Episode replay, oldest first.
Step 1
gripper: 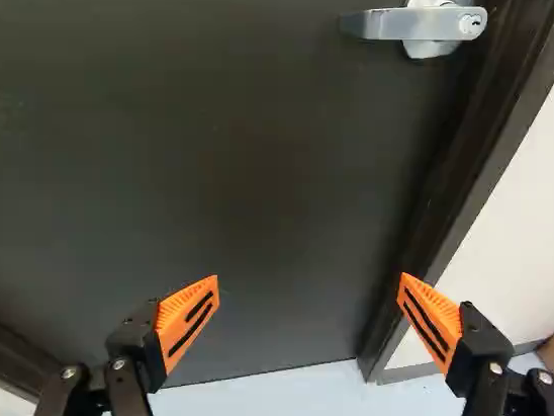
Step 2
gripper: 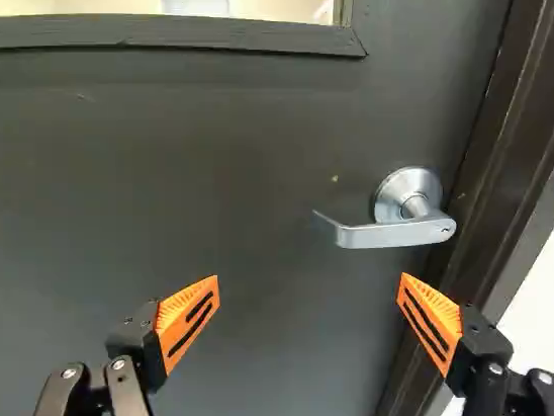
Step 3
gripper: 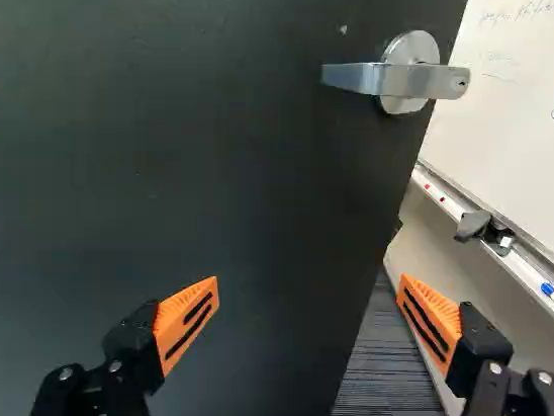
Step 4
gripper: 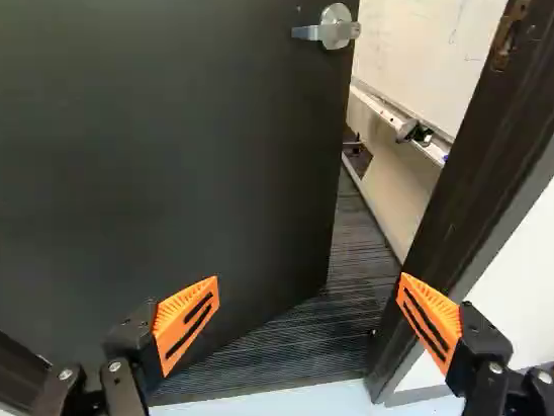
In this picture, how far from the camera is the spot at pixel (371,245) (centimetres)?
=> 132.8 centimeters
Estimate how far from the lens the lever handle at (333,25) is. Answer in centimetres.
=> 48.5 centimeters
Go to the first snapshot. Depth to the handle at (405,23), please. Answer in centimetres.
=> 22.2 centimeters
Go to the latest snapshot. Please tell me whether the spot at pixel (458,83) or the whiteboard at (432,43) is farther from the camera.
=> The whiteboard at (432,43)
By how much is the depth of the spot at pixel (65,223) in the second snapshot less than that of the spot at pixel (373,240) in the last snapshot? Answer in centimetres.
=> 109.7 centimeters
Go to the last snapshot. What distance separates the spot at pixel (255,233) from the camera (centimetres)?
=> 72.8 centimeters
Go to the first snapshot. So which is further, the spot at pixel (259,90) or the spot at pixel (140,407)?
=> The spot at pixel (259,90)
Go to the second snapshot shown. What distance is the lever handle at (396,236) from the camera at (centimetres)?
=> 21.7 centimeters
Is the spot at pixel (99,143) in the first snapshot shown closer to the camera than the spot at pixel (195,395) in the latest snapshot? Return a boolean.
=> True
